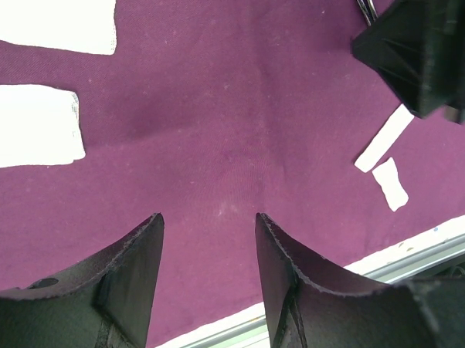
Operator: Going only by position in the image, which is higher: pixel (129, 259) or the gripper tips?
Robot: In the image, the gripper tips appear higher than pixel (129, 259).
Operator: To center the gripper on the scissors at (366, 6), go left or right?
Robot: The scissors at (366, 6)? right.
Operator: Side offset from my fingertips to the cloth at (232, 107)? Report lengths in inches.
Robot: Looks like 0.5 in right.
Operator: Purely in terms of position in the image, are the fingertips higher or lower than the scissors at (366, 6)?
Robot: In the image, the fingertips appear lower than the scissors at (366, 6).
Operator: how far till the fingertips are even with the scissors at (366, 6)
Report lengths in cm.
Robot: That'd be 13.8 cm.
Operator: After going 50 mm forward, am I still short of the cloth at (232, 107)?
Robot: Yes
